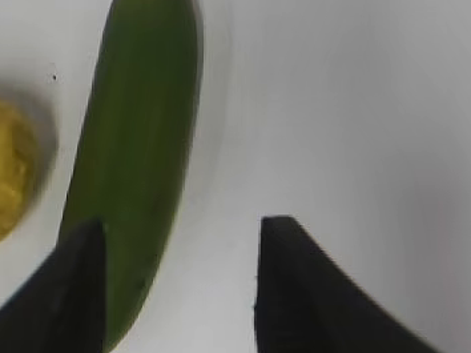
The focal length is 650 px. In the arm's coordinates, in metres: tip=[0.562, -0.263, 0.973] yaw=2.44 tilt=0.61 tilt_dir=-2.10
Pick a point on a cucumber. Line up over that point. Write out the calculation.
Cucumber: at (127, 180)
Going straight down, the gripper lands at: (218, 247)
Gap right in the picture ≈ -0.037 m
Gap up in the picture ≈ 0.029 m
Picture right, in the arm's axes = (cos(yaw), sin(yaw)) = (cos(2.44), sin(2.44)) = (-0.764, 0.645)
Picture up, in the arm's axes = (-sin(yaw), cos(yaw)) = (-0.645, -0.764)
Move = gap right × picture right + gap up × picture up = -0.037 × (-0.764, 0.645) + 0.029 × (-0.645, -0.764) = (0.010, -0.046) m
Target = tip + move = (0.562, -0.263) + (0.010, -0.046) = (0.572, -0.309) m
Length of the move = √(0.010² + (-0.046)²) = 0.047 m
Lined up to begin with (within 0.02 m)? 0.047 ≥ 0.02, so no
